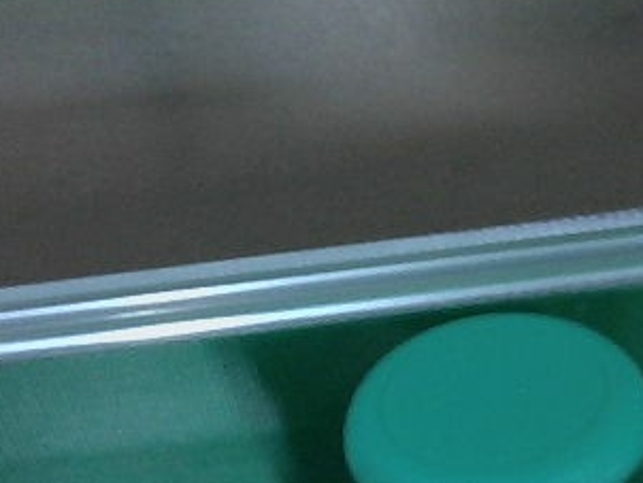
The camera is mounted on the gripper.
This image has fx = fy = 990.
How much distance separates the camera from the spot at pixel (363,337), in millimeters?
About 147 millimeters.

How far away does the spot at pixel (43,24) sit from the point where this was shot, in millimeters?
About 206 millimeters.

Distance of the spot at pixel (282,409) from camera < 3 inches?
No.

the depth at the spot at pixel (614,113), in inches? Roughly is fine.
About 8 inches.

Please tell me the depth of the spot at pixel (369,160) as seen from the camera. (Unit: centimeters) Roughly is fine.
About 21 centimeters.

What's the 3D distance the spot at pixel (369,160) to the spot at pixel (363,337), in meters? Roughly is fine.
About 0.07 meters.

